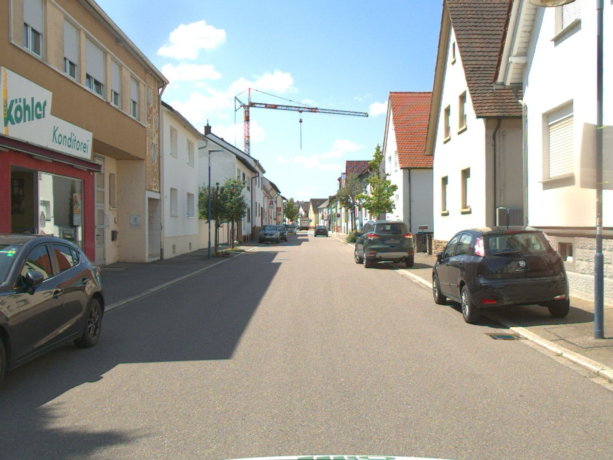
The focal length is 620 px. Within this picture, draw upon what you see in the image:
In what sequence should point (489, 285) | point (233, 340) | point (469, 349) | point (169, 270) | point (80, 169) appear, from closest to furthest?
point (469, 349) → point (233, 340) → point (489, 285) → point (80, 169) → point (169, 270)

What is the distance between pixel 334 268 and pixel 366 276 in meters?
3.35

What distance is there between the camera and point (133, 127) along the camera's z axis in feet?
75.7

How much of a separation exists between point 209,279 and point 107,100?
264 inches

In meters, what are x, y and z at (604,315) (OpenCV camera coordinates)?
(4.80, 1.31, 9.91)

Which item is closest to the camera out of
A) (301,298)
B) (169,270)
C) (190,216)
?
(301,298)

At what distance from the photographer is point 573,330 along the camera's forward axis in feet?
29.3

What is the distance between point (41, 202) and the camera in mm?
14936

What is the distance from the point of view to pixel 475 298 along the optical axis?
10022 millimetres

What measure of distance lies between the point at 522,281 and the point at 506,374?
3480mm

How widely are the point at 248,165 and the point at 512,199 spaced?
117 ft

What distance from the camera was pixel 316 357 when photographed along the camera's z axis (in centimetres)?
728

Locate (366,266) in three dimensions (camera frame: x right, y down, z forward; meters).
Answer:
(2.19, 1.30, 22.67)

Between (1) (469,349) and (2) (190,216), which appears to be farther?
(2) (190,216)

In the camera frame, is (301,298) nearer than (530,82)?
Yes

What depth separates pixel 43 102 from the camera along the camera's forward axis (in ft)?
47.1

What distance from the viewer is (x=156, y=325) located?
9.98 m

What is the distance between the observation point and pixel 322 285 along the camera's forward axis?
51.7ft

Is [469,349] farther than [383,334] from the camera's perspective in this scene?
No

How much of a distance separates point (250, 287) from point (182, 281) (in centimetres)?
323

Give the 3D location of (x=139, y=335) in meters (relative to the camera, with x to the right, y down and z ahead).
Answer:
(-2.43, 1.46, 9.05)

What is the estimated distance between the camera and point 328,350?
7.58 metres

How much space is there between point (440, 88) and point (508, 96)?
21.8 ft
